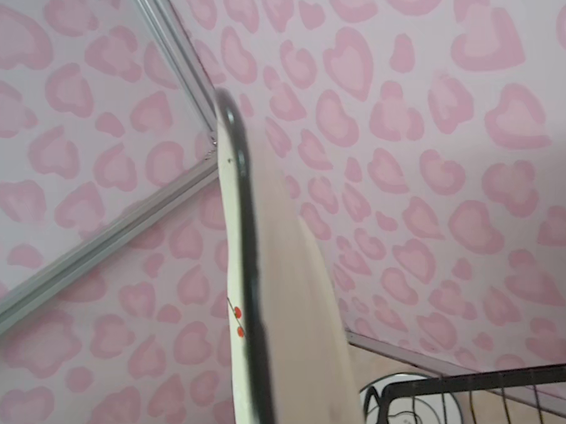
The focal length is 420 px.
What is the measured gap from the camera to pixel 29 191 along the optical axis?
2.010 ft

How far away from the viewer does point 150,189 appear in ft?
2.290

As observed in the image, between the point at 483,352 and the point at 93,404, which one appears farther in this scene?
the point at 93,404

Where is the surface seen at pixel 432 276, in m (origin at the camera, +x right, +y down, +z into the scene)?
(0.217, 0.088, 0.576)

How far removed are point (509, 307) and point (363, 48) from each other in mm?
348

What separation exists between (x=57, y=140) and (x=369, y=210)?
0.438 meters

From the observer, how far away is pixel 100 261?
657 mm

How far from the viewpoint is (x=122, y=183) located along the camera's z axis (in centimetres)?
67.5

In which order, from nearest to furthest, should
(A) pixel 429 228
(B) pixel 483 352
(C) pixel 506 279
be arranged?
(C) pixel 506 279 → (A) pixel 429 228 → (B) pixel 483 352

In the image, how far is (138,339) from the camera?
0.687 meters

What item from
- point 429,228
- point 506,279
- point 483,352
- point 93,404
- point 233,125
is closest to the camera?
point 233,125

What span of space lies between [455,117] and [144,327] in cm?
54.7

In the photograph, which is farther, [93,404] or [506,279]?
[93,404]

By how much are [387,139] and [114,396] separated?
1.788ft

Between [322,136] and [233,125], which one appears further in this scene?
[322,136]

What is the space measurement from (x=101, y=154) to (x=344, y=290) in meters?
0.446

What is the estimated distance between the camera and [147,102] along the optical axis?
2.285 feet

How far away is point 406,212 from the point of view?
0.553m

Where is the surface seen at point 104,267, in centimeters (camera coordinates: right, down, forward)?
(-25.9, 8.1, 66.0)

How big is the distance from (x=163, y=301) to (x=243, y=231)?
685mm

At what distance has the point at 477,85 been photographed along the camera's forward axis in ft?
1.308

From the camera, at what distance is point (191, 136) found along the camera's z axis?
28.95 inches

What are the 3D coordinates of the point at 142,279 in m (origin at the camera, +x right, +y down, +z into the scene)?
(-0.215, 0.103, 0.690)
